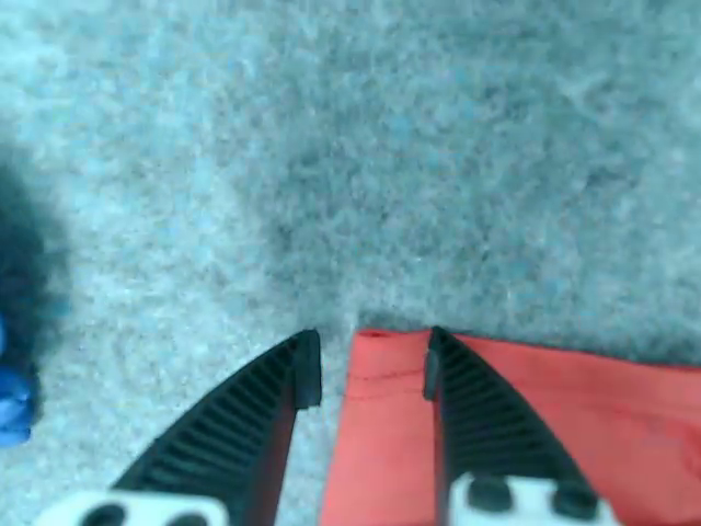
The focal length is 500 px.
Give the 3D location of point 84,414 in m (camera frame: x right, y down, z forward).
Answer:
(-0.086, 0.052, 0.169)

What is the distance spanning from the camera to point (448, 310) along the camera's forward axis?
14.9 centimetres

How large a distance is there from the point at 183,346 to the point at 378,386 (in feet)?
0.20

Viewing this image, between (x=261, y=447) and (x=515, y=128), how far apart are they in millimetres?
98

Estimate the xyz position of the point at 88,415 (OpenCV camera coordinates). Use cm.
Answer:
(-8.5, 5.3, 16.9)

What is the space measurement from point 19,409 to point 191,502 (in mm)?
103

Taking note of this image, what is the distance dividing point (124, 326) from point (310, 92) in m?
0.09

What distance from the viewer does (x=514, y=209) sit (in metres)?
0.14

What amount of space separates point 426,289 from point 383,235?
0.02 metres

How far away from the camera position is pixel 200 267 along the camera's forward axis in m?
0.15

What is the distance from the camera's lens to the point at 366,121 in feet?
0.43

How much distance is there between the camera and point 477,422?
0.309ft

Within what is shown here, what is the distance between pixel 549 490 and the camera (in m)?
0.08

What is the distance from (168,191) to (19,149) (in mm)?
41

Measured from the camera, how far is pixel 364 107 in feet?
0.42

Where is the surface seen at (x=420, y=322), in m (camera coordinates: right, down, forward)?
(0.024, 0.019, 0.151)

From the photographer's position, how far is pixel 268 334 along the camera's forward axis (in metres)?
0.15

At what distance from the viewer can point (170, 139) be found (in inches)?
5.26
